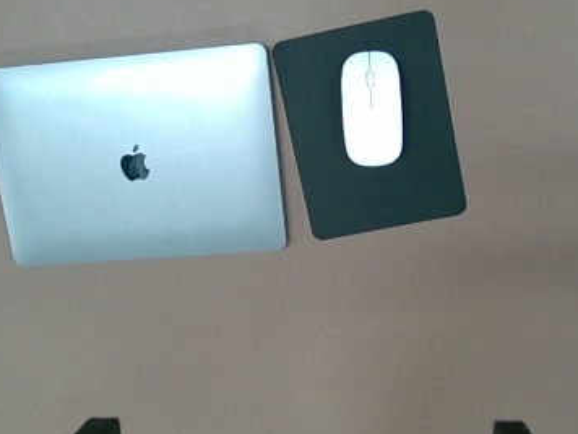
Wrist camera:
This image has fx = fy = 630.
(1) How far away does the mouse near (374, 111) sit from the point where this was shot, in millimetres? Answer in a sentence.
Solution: The mouse near (374, 111) has a depth from the camera of 618 mm.
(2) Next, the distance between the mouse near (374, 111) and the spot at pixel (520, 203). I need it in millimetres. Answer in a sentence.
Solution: The straight-line distance between the mouse near (374, 111) and the spot at pixel (520, 203) is 180 mm.
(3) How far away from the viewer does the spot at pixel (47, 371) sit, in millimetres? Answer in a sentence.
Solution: From where the picture was taken, the spot at pixel (47, 371) is about 750 mm away.
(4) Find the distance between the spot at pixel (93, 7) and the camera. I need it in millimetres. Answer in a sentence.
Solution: The photo places the spot at pixel (93, 7) at a depth of 652 mm.
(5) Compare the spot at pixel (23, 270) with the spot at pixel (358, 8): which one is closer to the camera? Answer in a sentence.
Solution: Weighing the spot at pixel (23, 270) against the spot at pixel (358, 8) for camera distance, the nearer is the spot at pixel (358, 8).
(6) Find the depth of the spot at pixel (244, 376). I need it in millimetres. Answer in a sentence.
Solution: The z-distance from the camera to the spot at pixel (244, 376) is 717 mm.
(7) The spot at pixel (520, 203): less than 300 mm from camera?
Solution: No.
